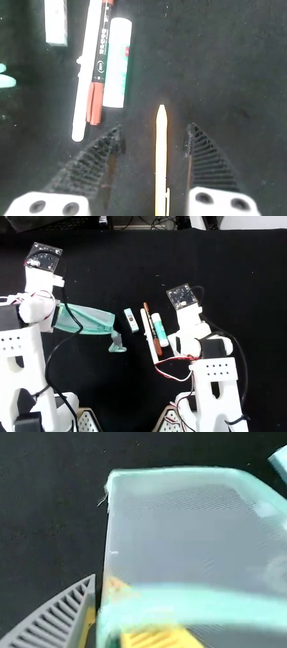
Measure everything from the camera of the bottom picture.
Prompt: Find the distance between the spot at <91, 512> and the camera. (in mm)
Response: 288

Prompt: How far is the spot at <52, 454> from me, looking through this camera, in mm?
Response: 290

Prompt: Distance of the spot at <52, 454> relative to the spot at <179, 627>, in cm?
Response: 24.7

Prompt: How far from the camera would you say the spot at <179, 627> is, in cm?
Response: 9.7

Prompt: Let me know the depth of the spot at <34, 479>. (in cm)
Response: 29.1

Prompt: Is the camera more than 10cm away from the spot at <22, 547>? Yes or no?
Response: Yes.

